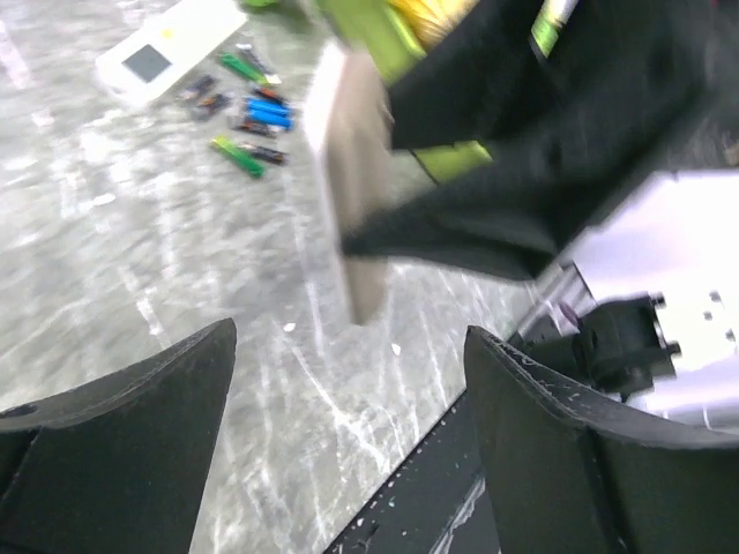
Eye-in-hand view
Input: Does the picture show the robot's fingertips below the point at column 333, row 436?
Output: No
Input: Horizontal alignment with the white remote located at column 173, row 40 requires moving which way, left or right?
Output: Left
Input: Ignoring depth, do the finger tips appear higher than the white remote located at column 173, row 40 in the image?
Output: No
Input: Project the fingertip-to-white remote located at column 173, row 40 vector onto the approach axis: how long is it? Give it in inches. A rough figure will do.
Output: 10 in
